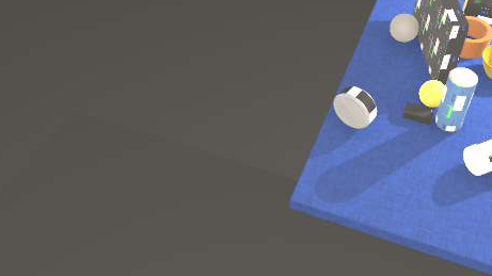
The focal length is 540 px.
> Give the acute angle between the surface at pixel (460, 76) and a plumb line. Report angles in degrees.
89 degrees
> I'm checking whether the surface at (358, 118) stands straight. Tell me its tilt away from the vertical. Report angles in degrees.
0 degrees
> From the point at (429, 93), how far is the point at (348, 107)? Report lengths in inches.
7.0 inches
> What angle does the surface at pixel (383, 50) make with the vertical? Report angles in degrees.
90 degrees
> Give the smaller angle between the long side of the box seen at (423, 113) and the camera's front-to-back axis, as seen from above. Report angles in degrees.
63 degrees
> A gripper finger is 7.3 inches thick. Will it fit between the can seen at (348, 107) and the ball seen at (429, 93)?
no
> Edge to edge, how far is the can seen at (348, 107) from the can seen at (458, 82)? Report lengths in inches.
5.0 inches
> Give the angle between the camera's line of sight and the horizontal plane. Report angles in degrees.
50 degrees
